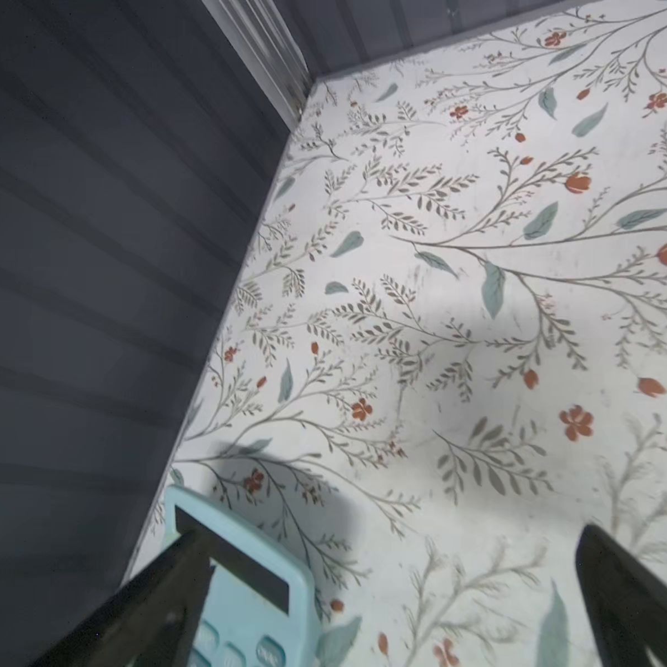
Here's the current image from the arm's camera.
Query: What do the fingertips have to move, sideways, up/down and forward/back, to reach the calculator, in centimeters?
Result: left 6.8cm, down 12.7cm, forward 4.6cm
